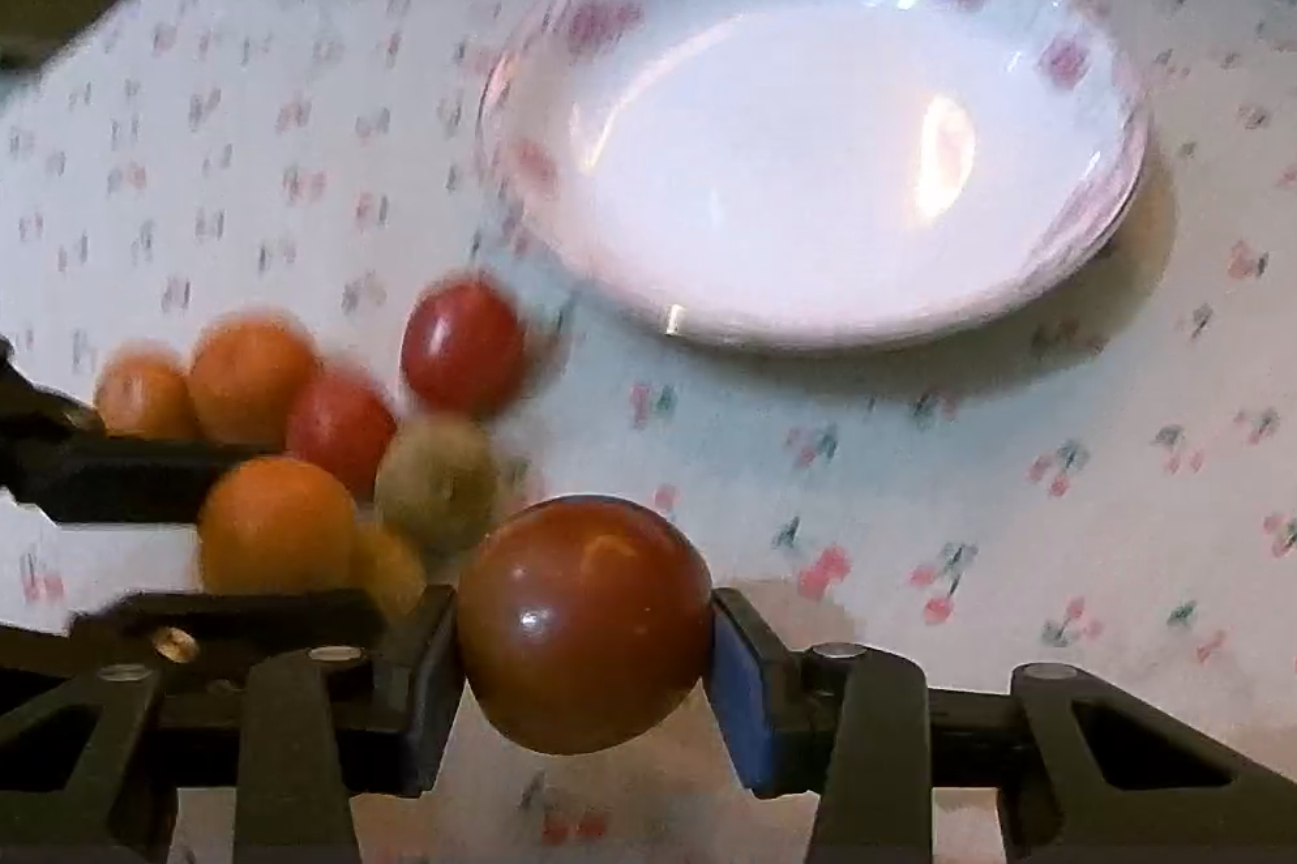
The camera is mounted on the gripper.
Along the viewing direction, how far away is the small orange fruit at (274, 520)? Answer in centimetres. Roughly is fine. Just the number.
18

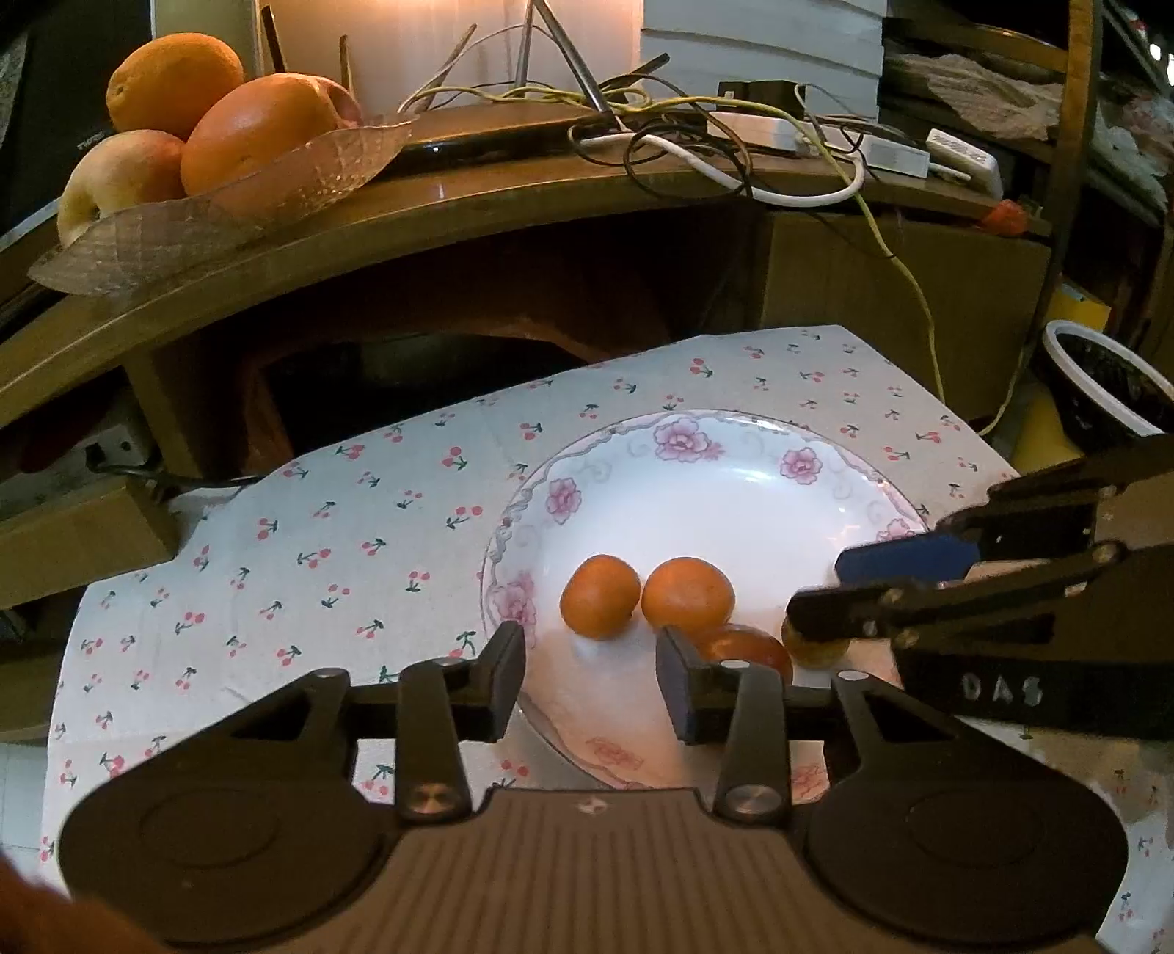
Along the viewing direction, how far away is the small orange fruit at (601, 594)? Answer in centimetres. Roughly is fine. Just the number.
19

